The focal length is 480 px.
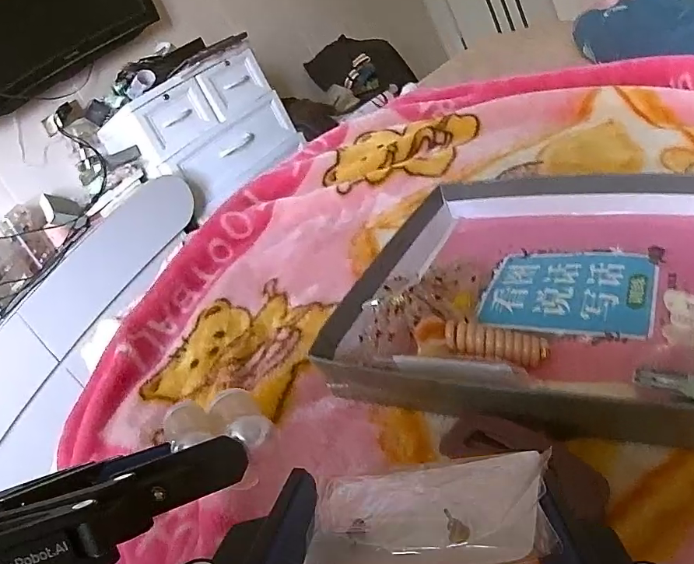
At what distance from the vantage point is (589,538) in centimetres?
7.6

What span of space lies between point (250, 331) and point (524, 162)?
13.63 inches

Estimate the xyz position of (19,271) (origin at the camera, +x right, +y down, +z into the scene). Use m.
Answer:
(-0.989, -0.077, 1.189)

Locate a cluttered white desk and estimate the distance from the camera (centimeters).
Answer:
(60, 288), 105.5 centimeters

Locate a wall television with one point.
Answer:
(44, 26)

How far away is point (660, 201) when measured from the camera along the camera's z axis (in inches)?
12.74

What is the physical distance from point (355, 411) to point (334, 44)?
2.337 m

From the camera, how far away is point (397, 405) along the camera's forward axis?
11.37 inches

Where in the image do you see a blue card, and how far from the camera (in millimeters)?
[562, 307], 294 millimeters

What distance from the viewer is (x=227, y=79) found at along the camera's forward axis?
4.965 ft

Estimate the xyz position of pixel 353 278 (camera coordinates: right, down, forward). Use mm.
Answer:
(6, -4, 443)

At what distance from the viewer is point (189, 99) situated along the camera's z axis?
4.621 feet

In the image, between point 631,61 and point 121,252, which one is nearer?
point 631,61

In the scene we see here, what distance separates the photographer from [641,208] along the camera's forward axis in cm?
33.7

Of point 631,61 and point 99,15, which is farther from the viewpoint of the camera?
point 99,15

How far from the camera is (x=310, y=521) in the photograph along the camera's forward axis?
0.106m

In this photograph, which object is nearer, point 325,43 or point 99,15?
point 99,15

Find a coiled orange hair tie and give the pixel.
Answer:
[496, 343]

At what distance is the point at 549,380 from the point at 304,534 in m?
0.199

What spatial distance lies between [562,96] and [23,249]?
142.1 cm

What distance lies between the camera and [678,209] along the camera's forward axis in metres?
0.316
